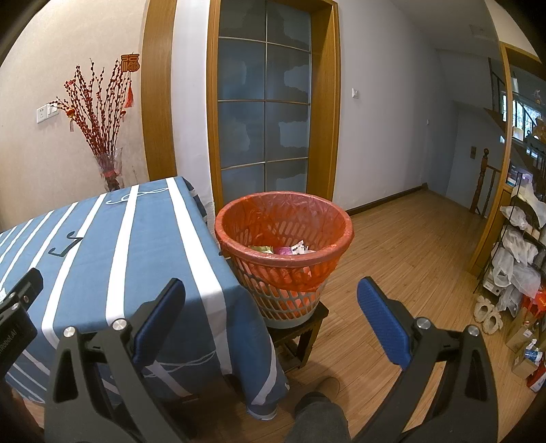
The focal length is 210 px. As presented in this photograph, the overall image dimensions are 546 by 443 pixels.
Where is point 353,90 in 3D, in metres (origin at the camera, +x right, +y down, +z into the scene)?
(0.691, -1.121, 1.423)

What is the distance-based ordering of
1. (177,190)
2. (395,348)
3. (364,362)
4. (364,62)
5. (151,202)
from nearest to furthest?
(395,348), (151,202), (177,190), (364,362), (364,62)

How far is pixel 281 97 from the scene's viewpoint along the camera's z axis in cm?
145.8

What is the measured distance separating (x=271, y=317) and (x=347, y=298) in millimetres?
850

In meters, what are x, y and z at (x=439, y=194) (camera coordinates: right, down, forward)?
(3.140, -0.525, 2.969)

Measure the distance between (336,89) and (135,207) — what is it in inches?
61.59

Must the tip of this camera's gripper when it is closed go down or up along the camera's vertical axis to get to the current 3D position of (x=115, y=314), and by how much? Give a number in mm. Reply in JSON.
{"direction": "down", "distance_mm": 74}

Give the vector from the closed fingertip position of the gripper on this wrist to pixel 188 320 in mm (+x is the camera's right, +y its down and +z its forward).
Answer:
(-105, 86, 99)

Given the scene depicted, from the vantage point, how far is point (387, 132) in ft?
6.214

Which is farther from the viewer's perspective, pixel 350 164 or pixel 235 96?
pixel 350 164

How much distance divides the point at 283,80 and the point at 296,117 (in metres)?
0.346

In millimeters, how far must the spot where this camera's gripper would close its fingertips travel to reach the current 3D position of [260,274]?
225

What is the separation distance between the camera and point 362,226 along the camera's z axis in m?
1.876

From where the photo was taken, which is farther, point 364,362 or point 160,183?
point 364,362

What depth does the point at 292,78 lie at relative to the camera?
4.645ft

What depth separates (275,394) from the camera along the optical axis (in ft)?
1.138

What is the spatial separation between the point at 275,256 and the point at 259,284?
0.278 feet

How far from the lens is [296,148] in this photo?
174.0cm

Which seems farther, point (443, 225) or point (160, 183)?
point (443, 225)

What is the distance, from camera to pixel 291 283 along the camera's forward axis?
13.51 inches

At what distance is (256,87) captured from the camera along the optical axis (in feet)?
4.345

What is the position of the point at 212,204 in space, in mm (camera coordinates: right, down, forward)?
(-363, -114, 1251)

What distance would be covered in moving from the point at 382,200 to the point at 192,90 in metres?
2.340

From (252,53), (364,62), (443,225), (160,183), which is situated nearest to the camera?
(160,183)

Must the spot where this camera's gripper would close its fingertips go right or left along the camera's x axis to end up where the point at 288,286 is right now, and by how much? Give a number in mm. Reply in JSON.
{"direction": "right", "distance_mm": 27}

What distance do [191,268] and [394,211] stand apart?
8.230 ft

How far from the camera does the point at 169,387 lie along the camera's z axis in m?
0.274
